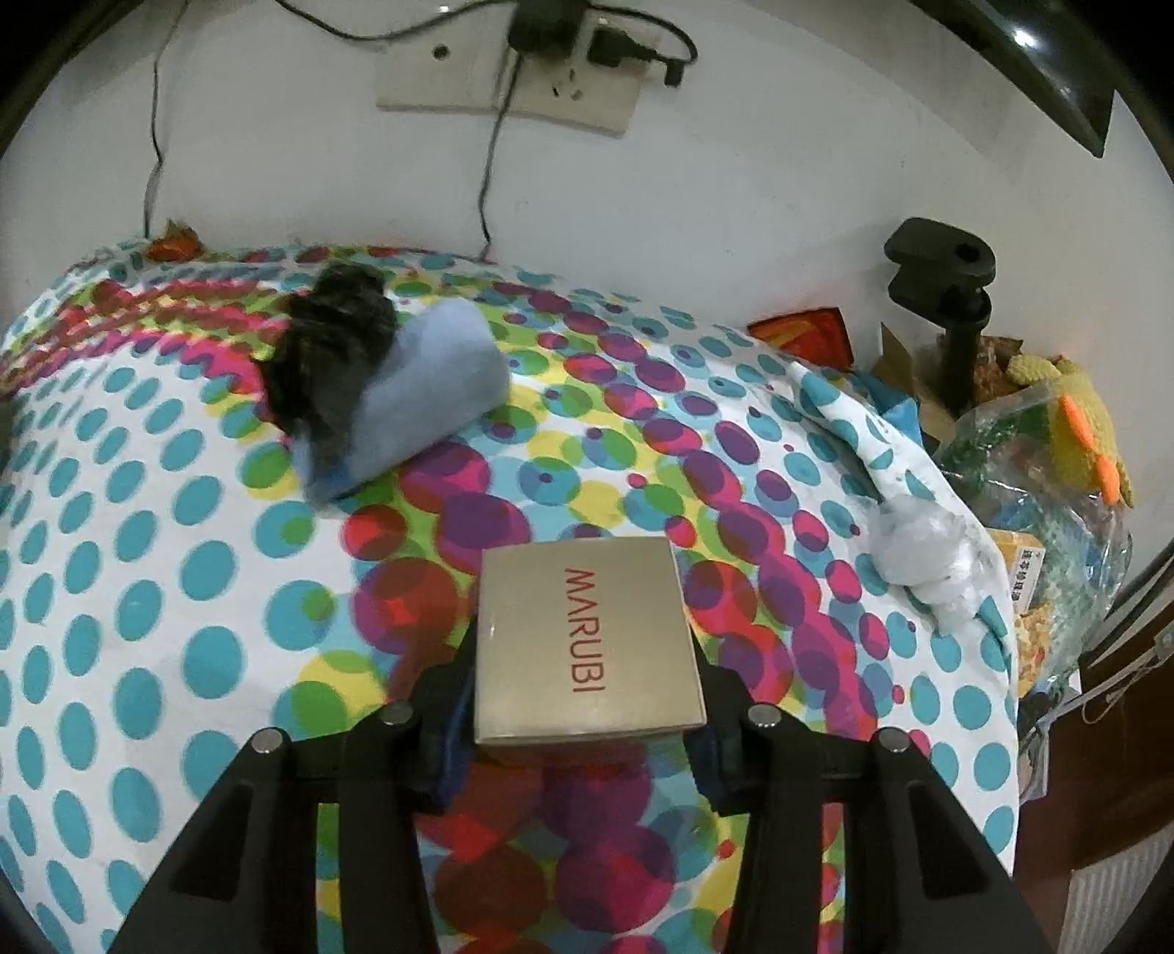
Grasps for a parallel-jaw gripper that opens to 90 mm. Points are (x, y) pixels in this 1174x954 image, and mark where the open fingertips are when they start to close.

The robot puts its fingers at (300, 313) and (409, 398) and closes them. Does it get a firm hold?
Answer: Yes

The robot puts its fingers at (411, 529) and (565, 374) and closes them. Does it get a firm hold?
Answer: No

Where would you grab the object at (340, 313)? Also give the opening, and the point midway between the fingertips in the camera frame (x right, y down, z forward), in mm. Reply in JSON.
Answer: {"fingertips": [[241, 421], [401, 301]], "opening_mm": 88, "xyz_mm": [-90, -56, 138]}

